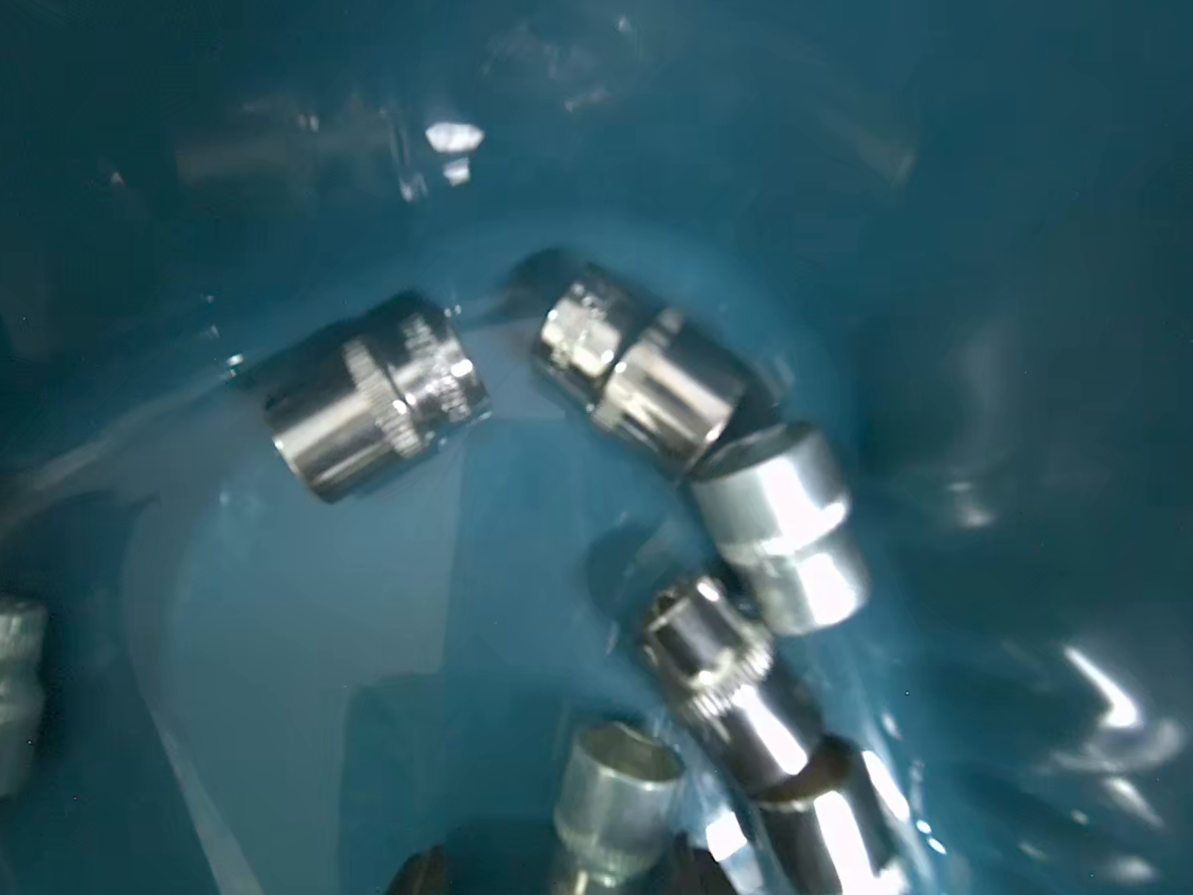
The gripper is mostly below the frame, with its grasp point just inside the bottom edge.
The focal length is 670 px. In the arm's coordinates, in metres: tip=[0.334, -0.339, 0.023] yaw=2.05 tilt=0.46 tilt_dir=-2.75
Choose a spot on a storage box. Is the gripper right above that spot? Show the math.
Storage box: at (1164, 346)
Going straight down, the gripper lands at: (560, 891)
Error right in the image ≈ 0.043 m
Error up in the image ≈ 0.063 m
Image right, in the arm's axes = (cos(yaw), sin(yaw)) = (cos(2.05), sin(2.05)) = (-0.461, 0.887)
Image up, in the arm's axes = (-sin(yaw), cos(yaw)) = (-0.887, -0.461)
Move = error right × image right + error up × image up = 0.043 × (-0.461, 0.887) + 0.063 × (-0.887, -0.461) = (-0.076, 0.009) m
Target = tip + move = (0.334, -0.339) + (-0.076, 0.009) = (0.258, -0.330) m
Distance to move = √((-0.076)² + 0.009²) = 0.077 m
Lined up (within 0.02 m)? 0.077 ≥ 0.02, so no
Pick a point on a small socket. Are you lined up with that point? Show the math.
Small socket: at (614, 823)
Going straight down, the gripper lands at: (560, 891)
Error right in the image ≈ 0.007 m
Error up in the image ≈ 0.013 m
Image right, in the arm's axes = (cos(yaw), sin(yaw)) = (cos(2.05), sin(2.05)) = (-0.461, 0.887)
Image up, in the arm's axes = (-sin(yaw), cos(yaw)) = (-0.887, -0.461)
Move = error right × image right + error up × image up = 0.007 × (-0.461, 0.887) + 0.013 × (-0.887, -0.461) = (-0.015, 0.000) m
Target = tip + move = (0.334, -0.339) + (-0.015, 0.000) = (0.319, -0.339) m
Distance to move = √((-0.015)² + 0.000²) = 0.015 m
Lined up (within 0.02 m)? 0.015 < 0.02, so yes
